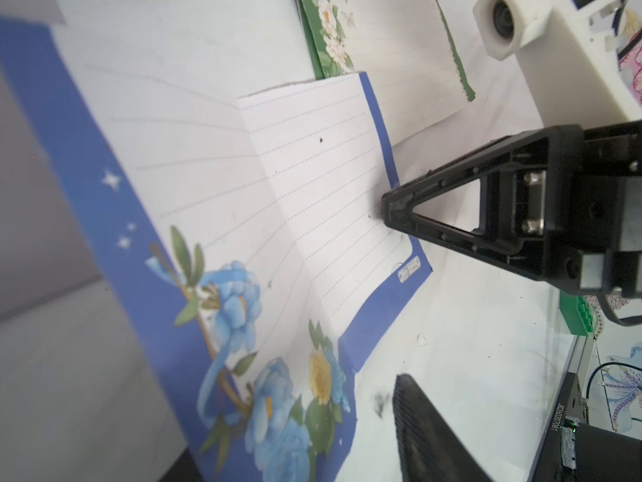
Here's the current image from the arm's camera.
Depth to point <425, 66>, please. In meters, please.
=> around 0.211 m
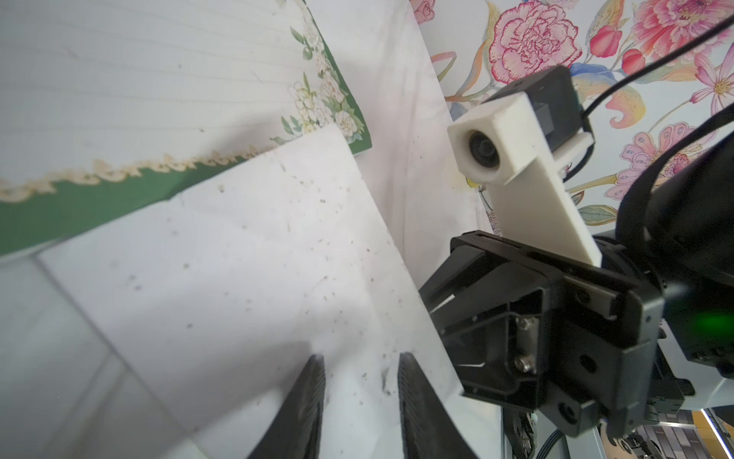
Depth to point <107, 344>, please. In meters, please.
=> around 0.062 m
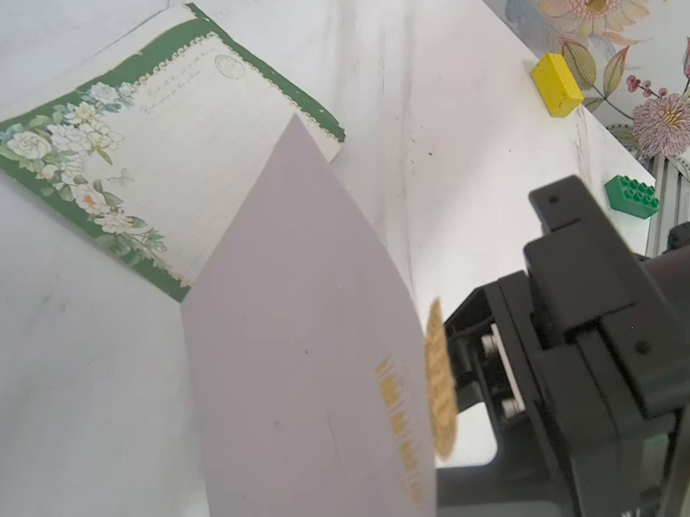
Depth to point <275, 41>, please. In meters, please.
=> around 0.386 m
